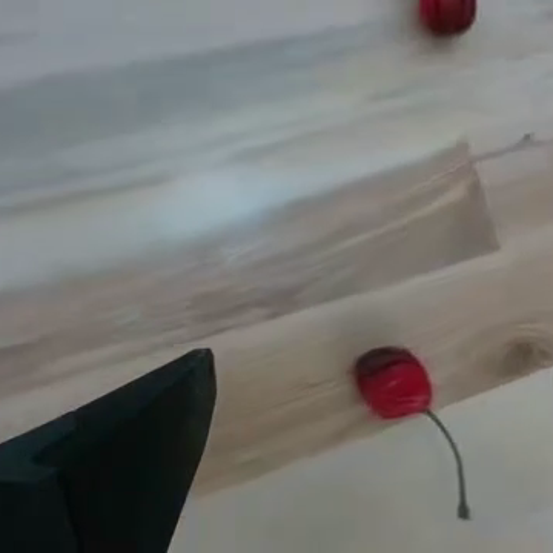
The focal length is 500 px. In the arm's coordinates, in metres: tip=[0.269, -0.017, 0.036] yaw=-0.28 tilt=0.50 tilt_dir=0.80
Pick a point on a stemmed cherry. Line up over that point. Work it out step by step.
Stemmed cherry: pixel (392, 381)
Going straight down, the gripper lands at: (333, 356)
Offset right in the image ≈ 0.015 m
Offset up in the image ≈ -0.007 m
Image right, in the arm's axes = (cos(yaw), sin(yaw)) = (cos(-0.28), sin(-0.28)) = (0.961, -0.276)
Image up, in the arm's axes = (-sin(yaw), cos(yaw)) = (0.276, 0.961)
Move = offset right · image right + offset up · image up = 0.015 · (0.961, -0.276) + (-0.007) · (0.276, 0.961) = (0.012, -0.011) m
Target = tip + move = (0.269, -0.017) + (0.012, -0.011) = (0.281, -0.028) m
Length of the move = √(0.012² + (-0.011)²) = 0.016 m
Lined up already (within 0.02 m)? 0.016 < 0.02, so yes
